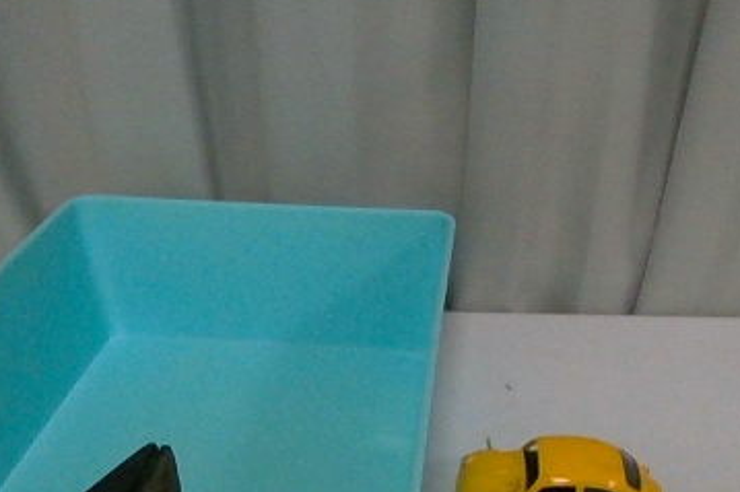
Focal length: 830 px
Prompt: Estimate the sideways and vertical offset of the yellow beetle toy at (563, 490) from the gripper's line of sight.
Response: right: 60 mm; down: 219 mm

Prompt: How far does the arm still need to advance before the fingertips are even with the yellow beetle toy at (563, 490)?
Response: approximately 215 mm

